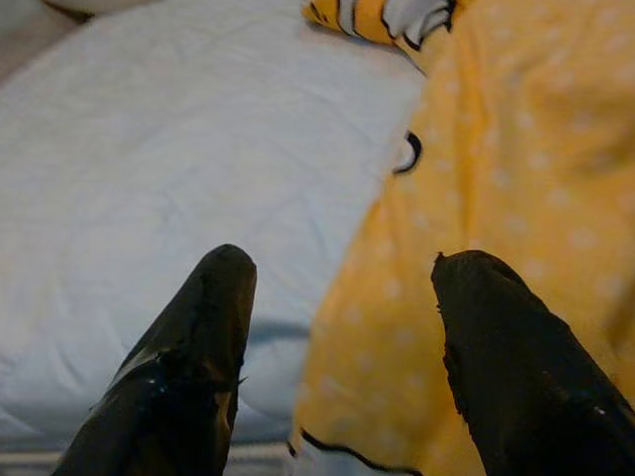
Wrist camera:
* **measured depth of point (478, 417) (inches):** 3
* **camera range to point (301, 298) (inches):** 10
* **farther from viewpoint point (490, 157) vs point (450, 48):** point (450, 48)
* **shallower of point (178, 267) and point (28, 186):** point (178, 267)
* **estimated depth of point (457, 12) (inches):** 14
